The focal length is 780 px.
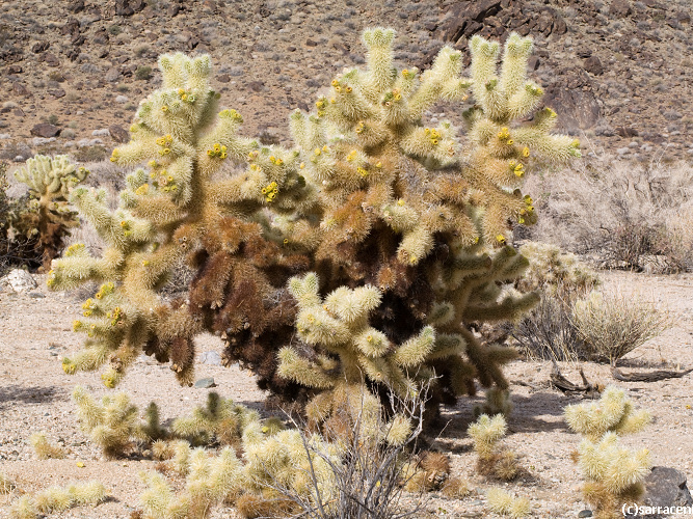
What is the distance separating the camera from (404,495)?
155 inches

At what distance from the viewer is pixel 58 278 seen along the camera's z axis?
4312 mm

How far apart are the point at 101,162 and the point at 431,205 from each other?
21.8 m

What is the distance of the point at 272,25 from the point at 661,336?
35.3 m

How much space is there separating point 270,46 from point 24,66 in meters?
11.7

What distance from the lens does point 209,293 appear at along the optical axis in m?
4.23

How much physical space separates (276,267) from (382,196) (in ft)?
2.48

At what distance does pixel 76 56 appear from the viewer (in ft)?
121

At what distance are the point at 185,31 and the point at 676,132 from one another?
23.8 m

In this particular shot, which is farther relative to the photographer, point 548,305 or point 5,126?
point 5,126

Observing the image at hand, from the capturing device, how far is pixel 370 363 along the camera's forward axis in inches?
165

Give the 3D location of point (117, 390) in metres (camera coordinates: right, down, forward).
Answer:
(-1.98, 1.14, 6.72)

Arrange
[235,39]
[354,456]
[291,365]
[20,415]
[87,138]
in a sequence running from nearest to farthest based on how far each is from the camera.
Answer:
1. [354,456]
2. [291,365]
3. [20,415]
4. [87,138]
5. [235,39]

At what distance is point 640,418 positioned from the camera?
390 cm

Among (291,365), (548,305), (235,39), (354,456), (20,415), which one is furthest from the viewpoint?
(235,39)

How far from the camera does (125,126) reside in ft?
105

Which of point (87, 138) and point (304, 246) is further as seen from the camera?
point (87, 138)

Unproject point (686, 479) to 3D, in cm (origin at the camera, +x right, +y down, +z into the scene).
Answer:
(174, 113, 398)

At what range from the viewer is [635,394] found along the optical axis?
6269 mm

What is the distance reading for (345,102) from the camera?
436 centimetres

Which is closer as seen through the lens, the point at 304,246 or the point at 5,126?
the point at 304,246

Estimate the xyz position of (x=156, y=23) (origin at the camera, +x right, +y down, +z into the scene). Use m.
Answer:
(-9.61, -11.94, 39.27)

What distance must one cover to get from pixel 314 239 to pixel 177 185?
0.85m
